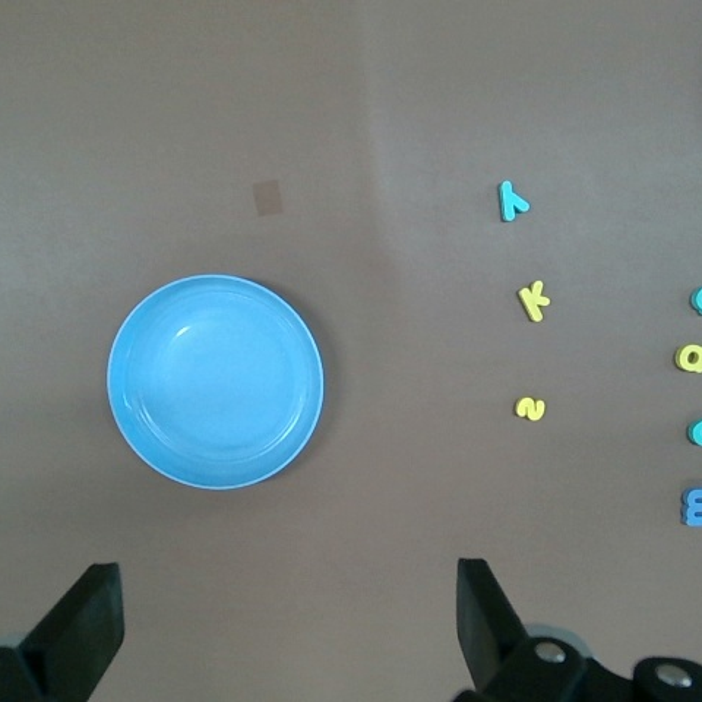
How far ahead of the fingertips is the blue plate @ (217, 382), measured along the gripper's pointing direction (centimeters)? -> That'd be 37 centimeters.
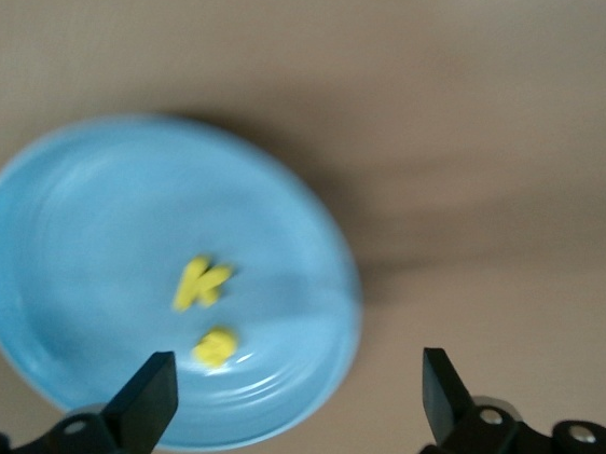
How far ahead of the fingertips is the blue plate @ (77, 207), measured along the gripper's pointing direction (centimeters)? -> That'd be 5 centimeters.
